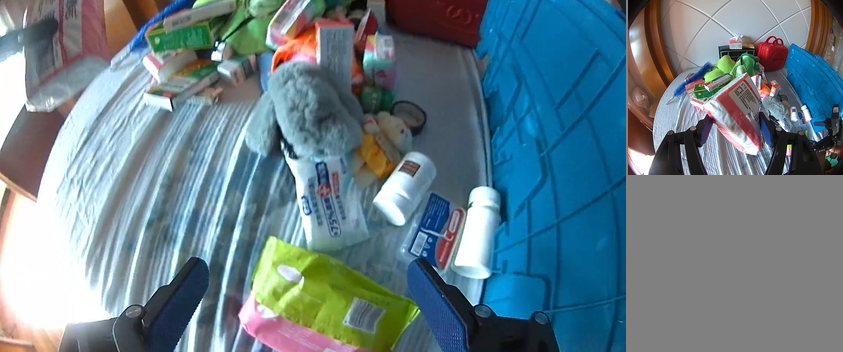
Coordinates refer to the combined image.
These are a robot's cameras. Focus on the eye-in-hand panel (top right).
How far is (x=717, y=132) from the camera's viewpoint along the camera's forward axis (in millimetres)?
333

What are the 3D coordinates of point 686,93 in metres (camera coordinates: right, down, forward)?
(-0.320, 0.017, 0.480)

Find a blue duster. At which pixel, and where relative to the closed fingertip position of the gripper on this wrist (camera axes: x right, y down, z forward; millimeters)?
(692, 79), offset (-249, -102, 303)

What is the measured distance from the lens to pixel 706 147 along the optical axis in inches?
11.11

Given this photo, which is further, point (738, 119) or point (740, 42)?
point (740, 42)

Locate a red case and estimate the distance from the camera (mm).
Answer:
(773,54), 525 mm

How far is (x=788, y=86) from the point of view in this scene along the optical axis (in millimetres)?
538

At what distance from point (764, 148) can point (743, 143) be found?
28.2 centimetres

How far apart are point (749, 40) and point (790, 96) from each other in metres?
0.561

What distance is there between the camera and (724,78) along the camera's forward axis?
15.43 inches

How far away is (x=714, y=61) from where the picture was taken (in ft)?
2.356

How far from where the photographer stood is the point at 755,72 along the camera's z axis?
0.547 metres

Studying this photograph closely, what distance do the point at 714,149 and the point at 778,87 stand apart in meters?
0.405

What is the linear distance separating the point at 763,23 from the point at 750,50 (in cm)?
30.5

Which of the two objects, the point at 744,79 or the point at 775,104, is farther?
the point at 775,104

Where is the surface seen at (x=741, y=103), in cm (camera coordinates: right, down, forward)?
(0.7, 1.4, 9.4)

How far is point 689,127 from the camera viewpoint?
33.9cm

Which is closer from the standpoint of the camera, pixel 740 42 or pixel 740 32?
pixel 740 42

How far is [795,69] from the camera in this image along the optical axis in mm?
427
